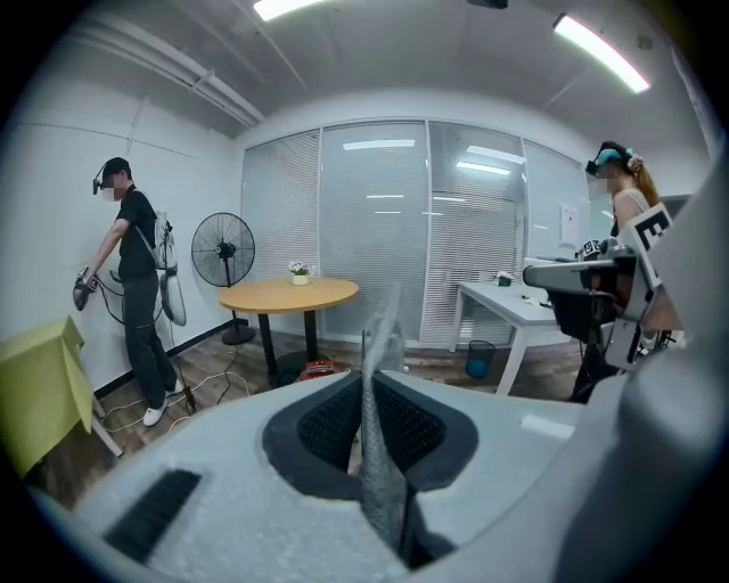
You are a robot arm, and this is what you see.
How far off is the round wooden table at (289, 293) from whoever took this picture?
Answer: Approx. 3.4 ft.
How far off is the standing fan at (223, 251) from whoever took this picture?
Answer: Approx. 5.0 ft.
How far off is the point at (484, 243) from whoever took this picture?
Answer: Approx. 4.8 ft.
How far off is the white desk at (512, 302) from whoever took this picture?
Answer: Approx. 2.9 ft.
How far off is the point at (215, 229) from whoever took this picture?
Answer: Approx. 4.7 ft.
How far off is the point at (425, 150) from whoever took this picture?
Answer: Approx. 4.5 ft.
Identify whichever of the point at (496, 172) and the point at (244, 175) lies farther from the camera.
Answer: The point at (244, 175).
